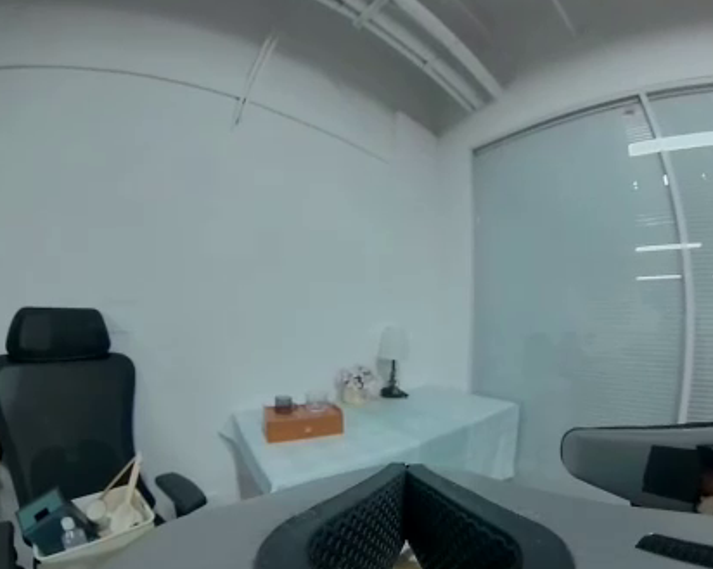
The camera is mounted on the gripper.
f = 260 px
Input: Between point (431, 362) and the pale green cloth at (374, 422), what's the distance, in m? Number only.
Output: 0.831
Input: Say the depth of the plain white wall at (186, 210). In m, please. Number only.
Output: 0.971
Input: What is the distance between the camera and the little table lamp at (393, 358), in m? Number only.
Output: 1.281
